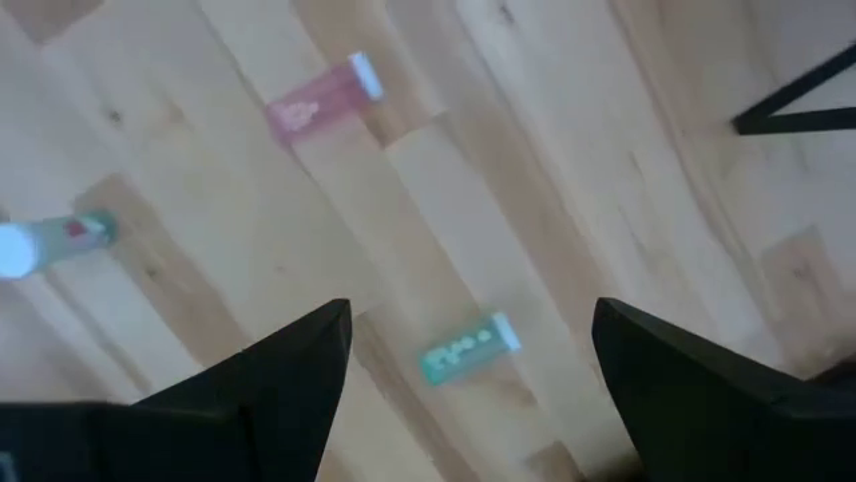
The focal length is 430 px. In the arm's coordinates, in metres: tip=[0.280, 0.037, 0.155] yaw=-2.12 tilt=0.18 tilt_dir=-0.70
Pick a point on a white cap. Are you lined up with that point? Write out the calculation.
White cap: at (19, 249)
Going straight down, the gripper lands at: (444, 225)
Gap right in the image ≈ -0.200 m
Gap up in the image ≈ -0.001 m
Image right, in the arm's axes = (cos(yaw), sin(yaw)) = (cos(-2.12), sin(-2.12)) = (-0.522, -0.853)
Image up, in the arm's axes = (-sin(yaw), cos(yaw)) = (0.853, -0.522)
Move = gap right × image right + gap up × image up = -0.200 × (-0.522, -0.853) + (-0.001) × (0.853, -0.522) = (0.104, 0.171) m
Target = tip + move = (0.280, 0.037) + (0.104, 0.171) = (0.384, 0.208) m
Distance to move = √(0.104² + 0.171²) = 0.200 m
Lined up (within 0.02 m)? 0.200 ≥ 0.02, so no
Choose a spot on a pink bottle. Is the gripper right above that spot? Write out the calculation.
Pink bottle: at (345, 89)
Going straight down, the gripper lands at: (444, 225)
Gap right in the image ≈ -0.057 m
Gap up in the image ≈ 0.080 m
Image right, in the arm's axes = (cos(yaw), sin(yaw)) = (cos(-2.12), sin(-2.12)) = (-0.522, -0.853)
Image up, in the arm's axes = (-sin(yaw), cos(yaw)) = (0.853, -0.522)
Move = gap right × image right + gap up × image up = -0.057 × (-0.522, -0.853) + 0.080 × (0.853, -0.522) = (0.098, 0.007) m
Target = tip + move = (0.280, 0.037) + (0.098, 0.007) = (0.378, 0.044) m
Distance to move = √(0.098² + 0.007²) = 0.098 m
Lined up (within 0.02 m)? 0.098 ≥ 0.02, so no
